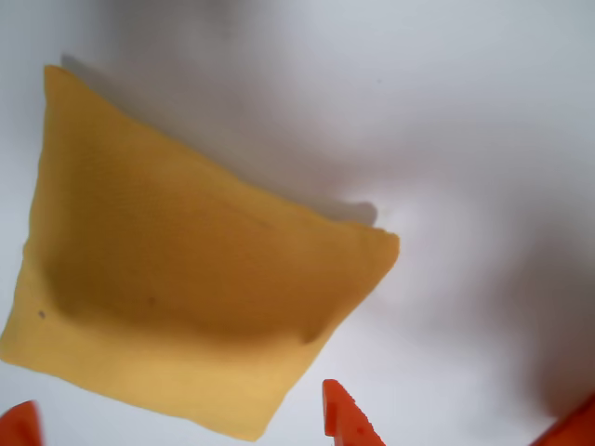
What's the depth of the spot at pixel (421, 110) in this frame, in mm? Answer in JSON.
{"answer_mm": 116}
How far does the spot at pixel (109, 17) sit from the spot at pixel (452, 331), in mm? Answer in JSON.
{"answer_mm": 182}
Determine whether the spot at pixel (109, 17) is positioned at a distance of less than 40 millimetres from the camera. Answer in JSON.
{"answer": false}
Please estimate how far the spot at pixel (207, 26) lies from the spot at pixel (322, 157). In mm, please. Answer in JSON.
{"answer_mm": 57}
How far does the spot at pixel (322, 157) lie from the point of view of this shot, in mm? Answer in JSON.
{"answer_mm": 121}
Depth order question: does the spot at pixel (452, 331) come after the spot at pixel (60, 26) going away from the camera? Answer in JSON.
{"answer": true}
